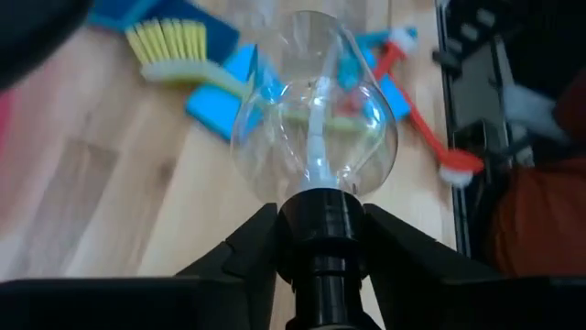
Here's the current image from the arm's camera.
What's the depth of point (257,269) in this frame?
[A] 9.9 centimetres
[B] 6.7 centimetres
[B] 6.7 centimetres
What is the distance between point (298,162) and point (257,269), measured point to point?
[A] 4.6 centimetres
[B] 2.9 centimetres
[A] 4.6 centimetres
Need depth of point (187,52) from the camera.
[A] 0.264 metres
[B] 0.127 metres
[A] 0.264 metres
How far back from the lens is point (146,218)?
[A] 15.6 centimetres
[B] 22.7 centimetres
[B] 22.7 centimetres
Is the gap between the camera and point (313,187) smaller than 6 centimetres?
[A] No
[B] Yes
[A] No
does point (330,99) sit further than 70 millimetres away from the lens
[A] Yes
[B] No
[A] Yes
